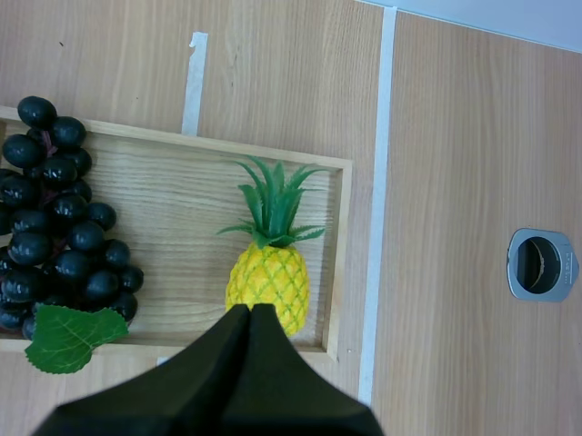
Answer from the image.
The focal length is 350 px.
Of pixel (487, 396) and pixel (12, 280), pixel (12, 280) is higher.
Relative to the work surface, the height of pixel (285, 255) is 5.9cm.
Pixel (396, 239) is 0.0cm above the work surface.
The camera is 28.8cm above the work surface.
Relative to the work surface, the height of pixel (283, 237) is 5.7cm.
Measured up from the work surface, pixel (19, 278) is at 6.5cm.
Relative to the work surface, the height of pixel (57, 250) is 4.8cm.
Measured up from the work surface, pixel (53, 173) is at 4.4cm.
